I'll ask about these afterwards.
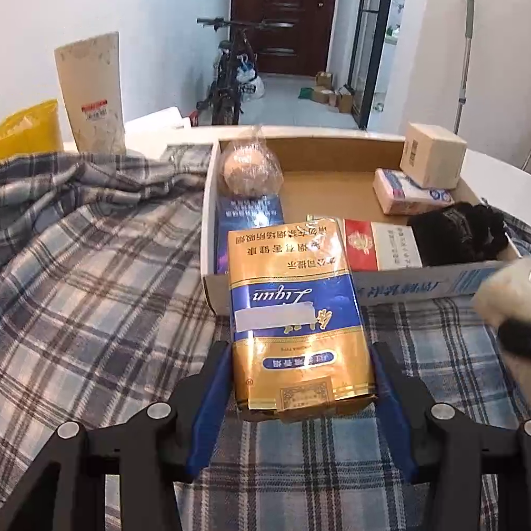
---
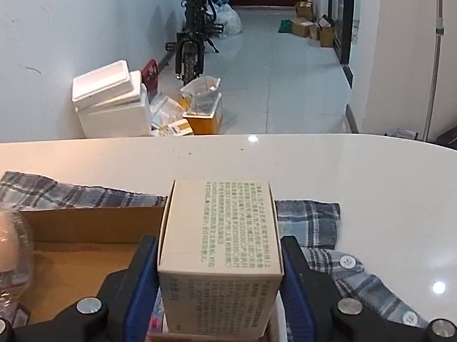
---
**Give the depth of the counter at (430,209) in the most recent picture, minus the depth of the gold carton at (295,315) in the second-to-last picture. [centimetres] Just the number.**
14.1

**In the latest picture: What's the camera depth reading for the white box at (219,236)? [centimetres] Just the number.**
11.3

